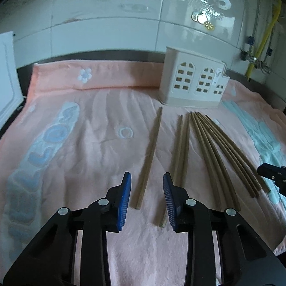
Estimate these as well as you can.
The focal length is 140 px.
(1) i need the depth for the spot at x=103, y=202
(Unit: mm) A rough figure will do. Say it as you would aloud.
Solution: seventy millimetres
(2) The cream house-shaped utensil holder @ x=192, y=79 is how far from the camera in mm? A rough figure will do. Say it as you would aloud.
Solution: two hundred eighty millimetres
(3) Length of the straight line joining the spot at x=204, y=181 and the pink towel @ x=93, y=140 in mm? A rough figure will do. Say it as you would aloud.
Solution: one hundred eighty-seven millimetres
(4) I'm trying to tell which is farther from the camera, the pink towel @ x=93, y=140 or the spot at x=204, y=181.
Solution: the pink towel @ x=93, y=140
